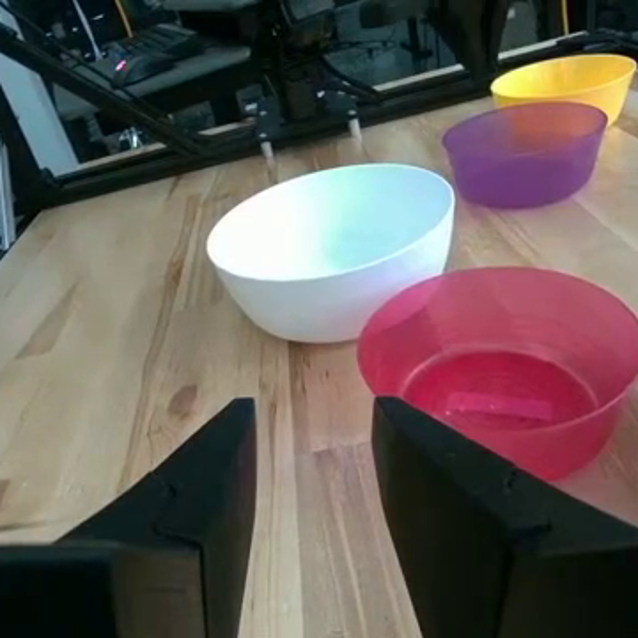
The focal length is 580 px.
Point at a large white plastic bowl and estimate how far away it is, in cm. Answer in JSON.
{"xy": [334, 240], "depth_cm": 43.1}
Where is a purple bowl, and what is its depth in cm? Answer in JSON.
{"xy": [523, 149], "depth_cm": 44.0}
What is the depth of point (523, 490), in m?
0.068
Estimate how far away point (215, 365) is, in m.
0.365
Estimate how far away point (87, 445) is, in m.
0.330
